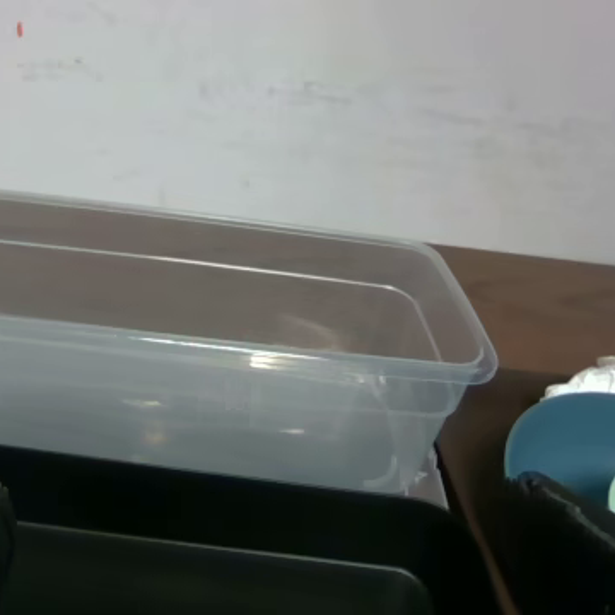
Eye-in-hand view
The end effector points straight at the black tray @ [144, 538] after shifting 0.052 m left and 0.146 m down.
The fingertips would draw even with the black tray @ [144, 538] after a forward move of 0.120 m.
